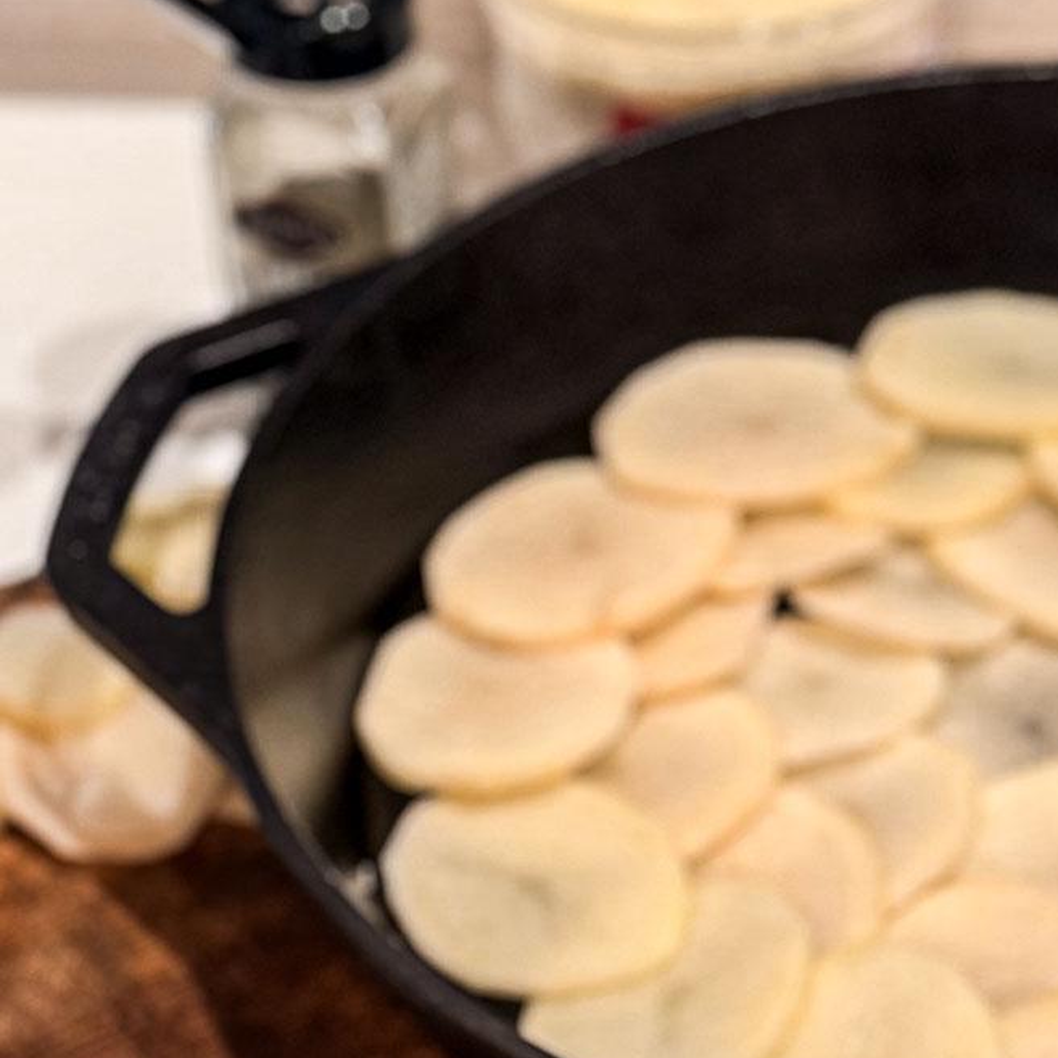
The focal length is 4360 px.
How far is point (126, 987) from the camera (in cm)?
76.5
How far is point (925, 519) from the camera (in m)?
0.839
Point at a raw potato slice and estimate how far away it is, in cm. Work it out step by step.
Position in the image: (746, 424)
Edges: (591, 424), (905, 425)
Size in the image = √((905 - 591)² + (425 - 424)²) = 314 px
True size ≈ 6.1 cm
Depth = focal length × true size / size in the image = 4360 × 6.1 / 314 = 84.7 cm
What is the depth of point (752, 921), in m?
0.751
